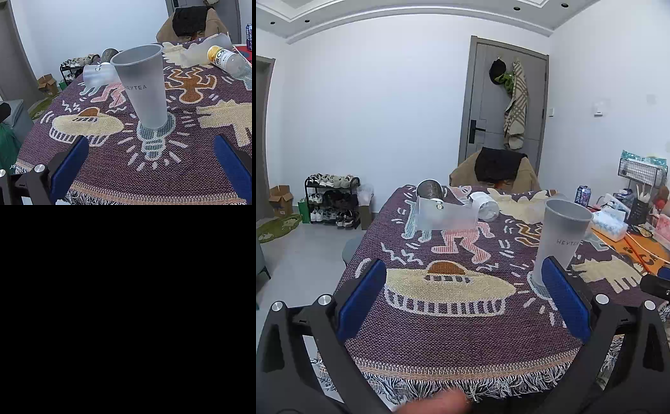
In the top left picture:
Q1. depth of the frosted grey cup marked HEYTEA at (144,88)
I need it in metres. Just the number.
A1. 0.25

Q2. If I'm looking through this camera, how far away is the patterned tablecloth at (202,145) (metres)? Just the number.
A2. 0.24

Q3. Compare the depth of the plastic bottle at (226,60) and the spot at pixel (120,22). Which is farther?
A3. spot at pixel (120,22)

Q4. Estimate depth: the spot at pixel (33,33). I need it in metres. Just the number.
A4. 2.27

